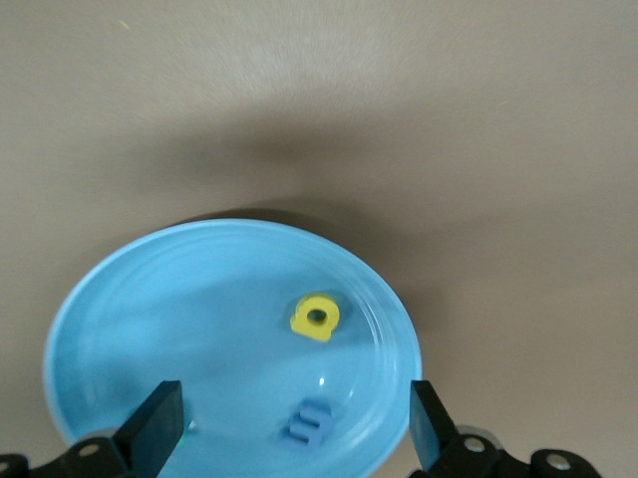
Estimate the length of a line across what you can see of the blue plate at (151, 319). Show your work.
Physical span ≈ 18.9 cm
Opposite edges: (46, 349), (419, 349)
Span in pixels = 419 − 46 = 373 px
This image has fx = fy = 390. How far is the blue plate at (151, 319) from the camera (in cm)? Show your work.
Distance = focal length × physical span / span in pixels = 390 × 18.9 / 373 = 19.8 cm
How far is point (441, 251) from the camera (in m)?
0.22
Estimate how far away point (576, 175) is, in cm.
20.7
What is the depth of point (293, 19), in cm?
17.2
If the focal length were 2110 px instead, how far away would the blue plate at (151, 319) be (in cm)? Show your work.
Distance = focal length × physical span / span in pixels = 2110 × 18.9 / 373 = 106.9 cm
